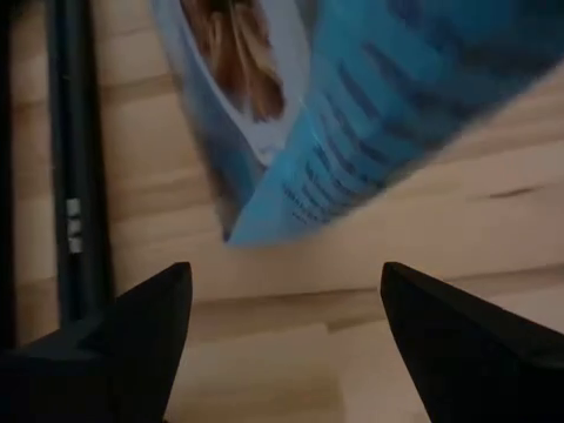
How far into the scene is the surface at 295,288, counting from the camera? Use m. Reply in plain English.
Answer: The surface at 295,288 appears at a camera distance of 0.189 m.
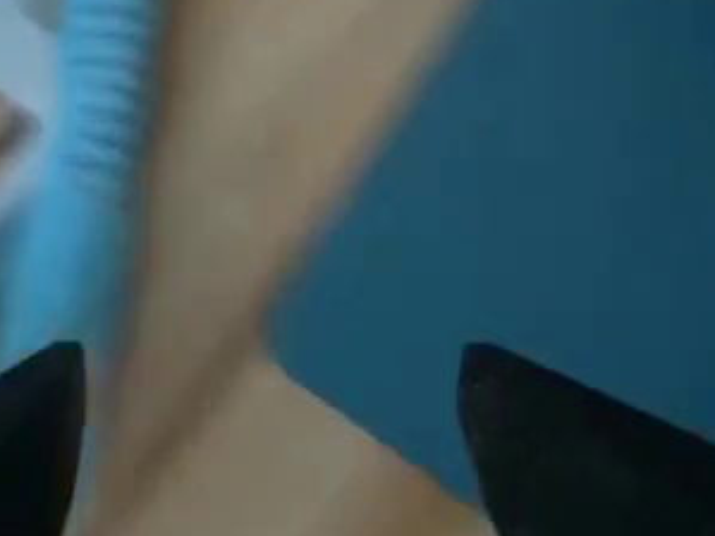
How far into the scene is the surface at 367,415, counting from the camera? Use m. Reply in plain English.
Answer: The surface at 367,415 appears at a camera distance of 0.211 m.
